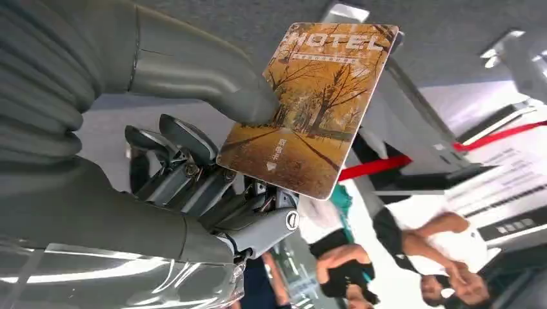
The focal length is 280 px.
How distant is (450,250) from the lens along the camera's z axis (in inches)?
73.44

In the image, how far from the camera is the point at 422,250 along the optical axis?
1940mm

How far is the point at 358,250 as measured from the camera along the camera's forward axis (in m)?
2.035

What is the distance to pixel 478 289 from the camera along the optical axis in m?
1.792

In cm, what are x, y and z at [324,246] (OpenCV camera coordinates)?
(37.2, 67.0, 206.3)

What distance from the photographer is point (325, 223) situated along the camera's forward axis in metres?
2.082

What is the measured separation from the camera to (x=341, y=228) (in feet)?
6.848

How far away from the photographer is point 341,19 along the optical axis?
5.040ft

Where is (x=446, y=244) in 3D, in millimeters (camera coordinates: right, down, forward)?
(1166, 595, 1873)

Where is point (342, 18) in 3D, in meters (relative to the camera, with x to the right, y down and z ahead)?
(0.383, -0.765, 1.539)

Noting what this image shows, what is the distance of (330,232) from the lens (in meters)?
2.067

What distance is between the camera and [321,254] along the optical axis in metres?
2.055
